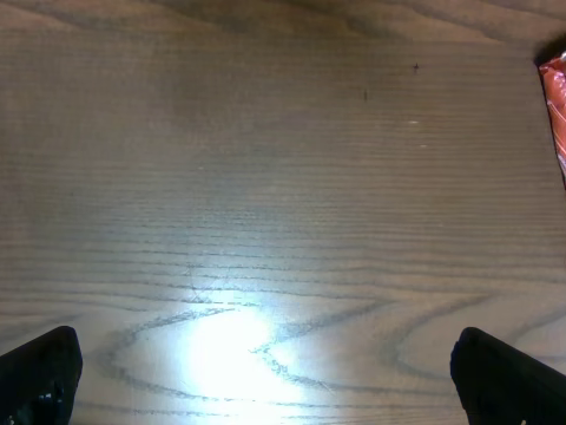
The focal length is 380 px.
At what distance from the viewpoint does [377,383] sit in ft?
0.983

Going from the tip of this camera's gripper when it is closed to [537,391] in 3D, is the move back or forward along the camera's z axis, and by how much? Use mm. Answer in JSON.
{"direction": "back", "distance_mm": 27}

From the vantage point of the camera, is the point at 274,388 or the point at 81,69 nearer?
the point at 81,69

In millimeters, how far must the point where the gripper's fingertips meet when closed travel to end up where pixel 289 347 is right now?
198

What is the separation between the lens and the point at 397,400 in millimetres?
306

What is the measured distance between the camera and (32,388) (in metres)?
0.076

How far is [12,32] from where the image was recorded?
214 mm

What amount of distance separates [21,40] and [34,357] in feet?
0.709

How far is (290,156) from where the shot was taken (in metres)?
0.254

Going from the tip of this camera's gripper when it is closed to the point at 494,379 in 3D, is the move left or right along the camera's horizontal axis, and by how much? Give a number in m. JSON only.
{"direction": "right", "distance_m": 0.048}

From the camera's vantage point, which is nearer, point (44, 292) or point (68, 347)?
point (68, 347)

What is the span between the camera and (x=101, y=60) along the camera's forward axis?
0.224 metres

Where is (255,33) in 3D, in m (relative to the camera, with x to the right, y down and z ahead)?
(-0.017, -0.110, 0.236)

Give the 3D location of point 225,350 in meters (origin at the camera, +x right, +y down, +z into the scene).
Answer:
(-0.041, 0.099, 0.274)

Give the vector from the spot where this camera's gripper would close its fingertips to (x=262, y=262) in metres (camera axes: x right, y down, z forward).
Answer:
(-0.009, 0.001, 0.171)

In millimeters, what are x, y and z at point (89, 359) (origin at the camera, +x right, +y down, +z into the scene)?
(-136, 103, 260)

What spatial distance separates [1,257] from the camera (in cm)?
23.7

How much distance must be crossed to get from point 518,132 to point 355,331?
0.183 m

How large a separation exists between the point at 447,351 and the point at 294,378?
0.122 m

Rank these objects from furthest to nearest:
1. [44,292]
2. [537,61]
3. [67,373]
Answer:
[537,61]
[44,292]
[67,373]

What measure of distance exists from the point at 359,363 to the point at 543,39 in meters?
0.261

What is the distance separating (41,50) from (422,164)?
25.2 centimetres

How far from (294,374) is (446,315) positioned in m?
0.124

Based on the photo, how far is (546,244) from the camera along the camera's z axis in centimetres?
29.8

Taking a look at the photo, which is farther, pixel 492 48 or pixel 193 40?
pixel 492 48

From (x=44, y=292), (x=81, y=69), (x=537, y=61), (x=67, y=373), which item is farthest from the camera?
(x=537, y=61)

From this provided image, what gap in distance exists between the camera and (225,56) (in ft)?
0.772
